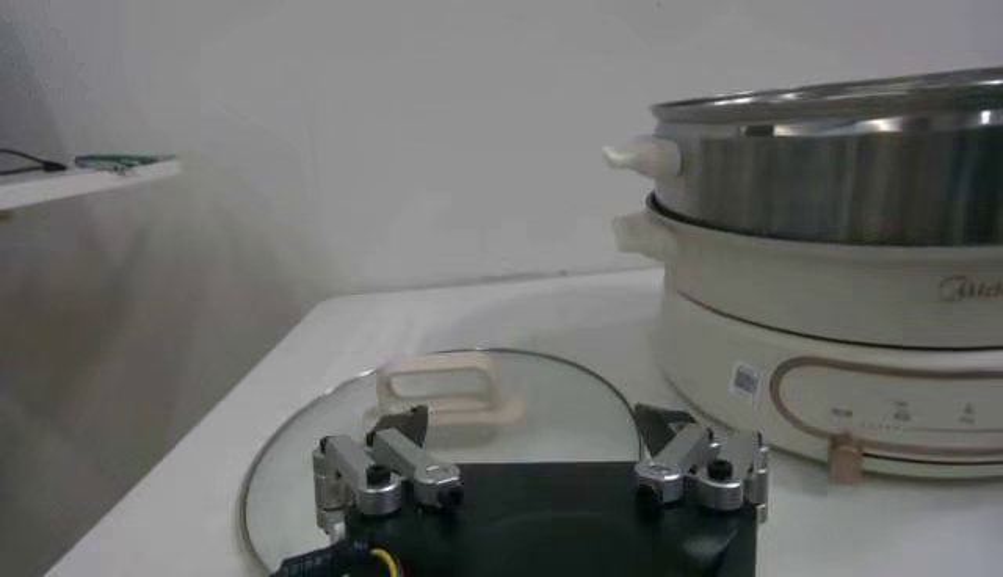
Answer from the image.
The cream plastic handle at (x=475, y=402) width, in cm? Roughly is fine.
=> around 4 centimetres
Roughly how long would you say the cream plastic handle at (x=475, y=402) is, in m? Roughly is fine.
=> around 0.09 metres
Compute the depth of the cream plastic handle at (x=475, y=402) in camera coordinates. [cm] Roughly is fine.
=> around 37 centimetres
